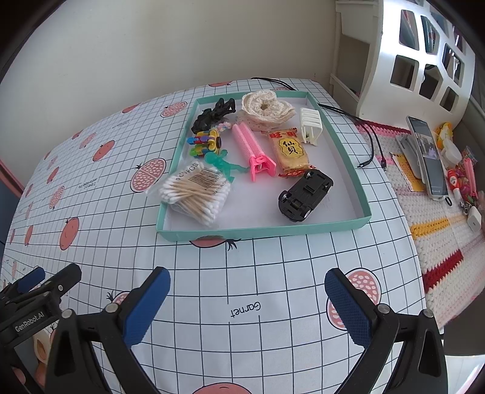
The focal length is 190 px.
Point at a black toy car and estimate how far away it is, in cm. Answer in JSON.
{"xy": [306, 194], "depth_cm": 19.0}
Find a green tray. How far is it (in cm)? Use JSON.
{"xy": [344, 160], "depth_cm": 21.7}
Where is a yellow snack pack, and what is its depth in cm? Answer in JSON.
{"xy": [289, 148], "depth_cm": 22.1}
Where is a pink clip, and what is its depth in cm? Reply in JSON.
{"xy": [251, 148], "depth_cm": 23.3}
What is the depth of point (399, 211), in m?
0.195
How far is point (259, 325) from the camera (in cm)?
15.4
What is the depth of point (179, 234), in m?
0.187
